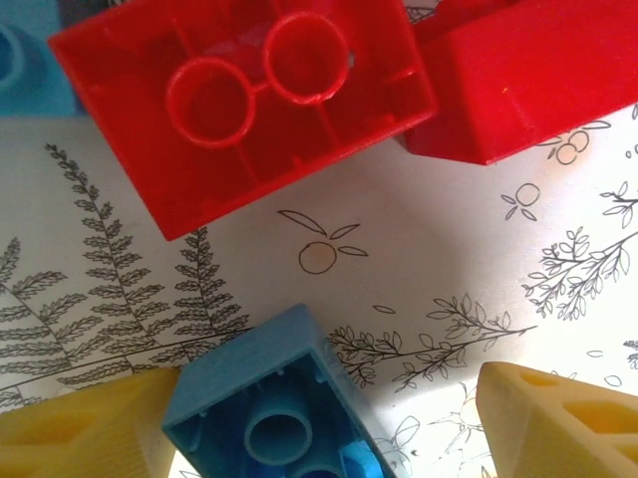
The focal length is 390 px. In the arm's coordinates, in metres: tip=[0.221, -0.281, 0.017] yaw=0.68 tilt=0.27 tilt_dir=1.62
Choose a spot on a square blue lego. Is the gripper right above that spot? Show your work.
Square blue lego: at (269, 405)
Where the gripper would land: (329, 381)
Gap right in the image: about -0.015 m
Gap up in the image: about 0.004 m
Image right, in the arm's axes = (cos(yaw), sin(yaw)) = (cos(0.68), sin(0.68)) = (0.778, 0.629)
Image up, in the arm's axes = (-sin(yaw), cos(yaw)) = (-0.629, 0.778)
Move = gap right * image right + gap up * image up = -0.015 * (0.778, 0.629) + 0.004 * (-0.629, 0.778) = (-0.014, -0.006) m
New position = tip + move = (0.221, -0.281) + (-0.014, -0.006) = (0.207, -0.287) m
Distance to move = sqrt((-0.014)^2 + (-0.006)^2) = 0.015 m
Lined up (within 0.02 m)? 0.015 < 0.02, so yes
